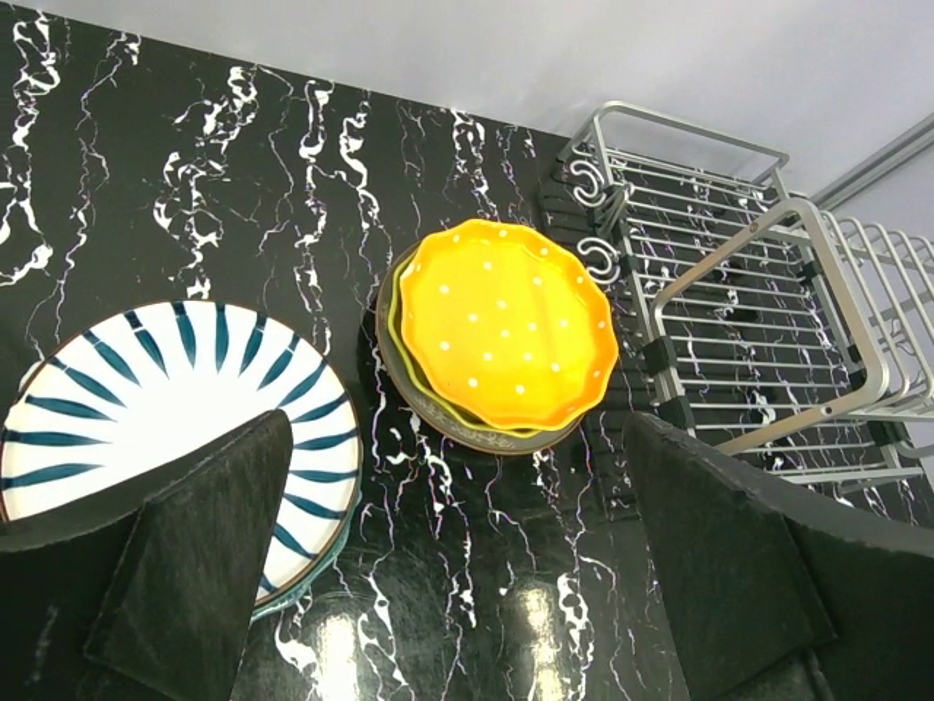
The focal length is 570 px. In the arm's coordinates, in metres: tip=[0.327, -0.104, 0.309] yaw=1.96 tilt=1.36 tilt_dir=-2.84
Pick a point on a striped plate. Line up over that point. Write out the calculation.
Striped plate: at (167, 376)
Where the gripper would land: (306, 556)
Offset right in the picture ≈ -0.103 m
Offset up in the picture ≈ 0.104 m
Picture right, in the arm's axes = (cos(yaw), sin(yaw)) = (cos(1.96), sin(1.96)) = (-0.379, 0.925)
Picture up, in the arm's axes = (-sin(yaw), cos(yaw)) = (-0.925, -0.379)
Move = offset right × picture right + offset up × picture up = -0.103 × (-0.379, 0.925) + 0.104 × (-0.925, -0.379) = (-0.057, -0.135) m
Target = tip + move = (0.327, -0.104) + (-0.057, -0.135) = (0.270, -0.239) m
Distance to move = √((-0.057)² + (-0.135)²) = 0.147 m
Already lined up (within 0.02 m)? 0.147 ≥ 0.02, so no
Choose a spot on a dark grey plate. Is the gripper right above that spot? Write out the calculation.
Dark grey plate: at (491, 441)
Where the gripper would land: (306, 556)
Offset right in the picture ≈ 0.132 m
Offset up in the picture ≈ 0.098 m
Picture right, in the arm's axes = (cos(yaw), sin(yaw)) = (cos(1.96), sin(1.96)) = (-0.379, 0.925)
Picture up, in the arm's axes = (-sin(yaw), cos(yaw)) = (-0.925, -0.379)
Move = offset right × picture right + offset up × picture up = 0.132 × (-0.379, 0.925) + 0.098 × (-0.925, -0.379) = (-0.141, 0.085) m
Target = tip + move = (0.327, -0.104) + (-0.141, 0.085) = (0.186, -0.019) m
Distance to move = √((-0.141)² + 0.085²) = 0.165 m
Lined up (within 0.02 m)? 0.165 ≥ 0.02, so no
